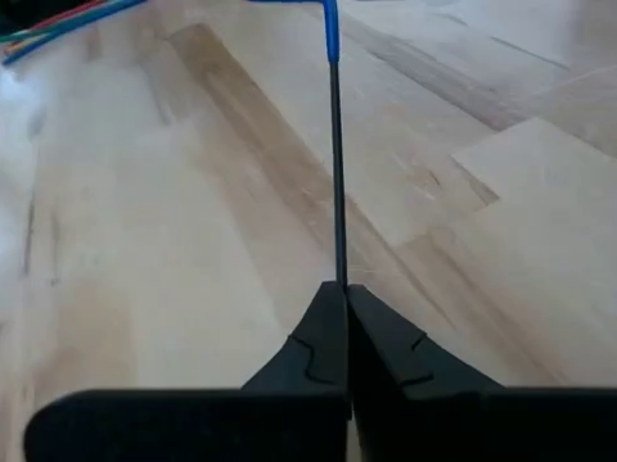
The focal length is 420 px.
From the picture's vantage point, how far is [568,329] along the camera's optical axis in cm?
10.9

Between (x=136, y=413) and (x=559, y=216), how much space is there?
0.141m

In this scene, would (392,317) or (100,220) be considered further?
(100,220)

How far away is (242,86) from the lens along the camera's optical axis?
0.251m

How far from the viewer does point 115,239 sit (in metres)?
0.174

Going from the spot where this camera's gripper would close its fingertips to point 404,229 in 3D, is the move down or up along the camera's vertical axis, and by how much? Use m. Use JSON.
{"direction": "up", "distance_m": 0.020}

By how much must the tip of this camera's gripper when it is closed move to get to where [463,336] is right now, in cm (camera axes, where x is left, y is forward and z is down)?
(-3.2, 0.4, 1.0)

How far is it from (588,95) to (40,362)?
23.5 cm

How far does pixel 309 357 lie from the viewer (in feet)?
0.218

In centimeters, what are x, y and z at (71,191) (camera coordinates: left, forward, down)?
(11.9, 20.8, -2.0)

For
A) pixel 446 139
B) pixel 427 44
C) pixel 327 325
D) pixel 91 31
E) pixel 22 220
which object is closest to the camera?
pixel 327 325

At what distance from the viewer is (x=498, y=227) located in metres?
0.137

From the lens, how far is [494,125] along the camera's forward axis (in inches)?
6.89

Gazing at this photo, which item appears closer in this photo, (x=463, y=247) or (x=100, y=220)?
(x=463, y=247)

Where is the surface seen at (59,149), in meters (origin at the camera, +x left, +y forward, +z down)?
(0.146, 0.243, -0.048)

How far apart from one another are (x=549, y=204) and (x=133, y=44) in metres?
0.347

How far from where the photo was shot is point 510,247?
13.1 centimetres

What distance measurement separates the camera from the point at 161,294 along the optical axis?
14.7 cm

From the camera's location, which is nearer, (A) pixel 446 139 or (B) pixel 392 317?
(B) pixel 392 317

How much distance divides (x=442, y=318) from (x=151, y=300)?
3.85 inches

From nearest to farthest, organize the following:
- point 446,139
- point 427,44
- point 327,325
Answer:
1. point 327,325
2. point 446,139
3. point 427,44

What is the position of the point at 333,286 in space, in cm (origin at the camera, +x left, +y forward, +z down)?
(-0.6, 10.2, 1.4)

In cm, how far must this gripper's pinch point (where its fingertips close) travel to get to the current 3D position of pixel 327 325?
3.1

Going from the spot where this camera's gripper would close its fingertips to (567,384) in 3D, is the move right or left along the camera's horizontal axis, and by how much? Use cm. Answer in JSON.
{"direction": "right", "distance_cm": 5.2}

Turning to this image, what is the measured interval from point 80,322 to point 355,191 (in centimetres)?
11.1

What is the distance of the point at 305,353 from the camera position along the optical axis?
0.068 metres

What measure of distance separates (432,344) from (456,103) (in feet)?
0.497
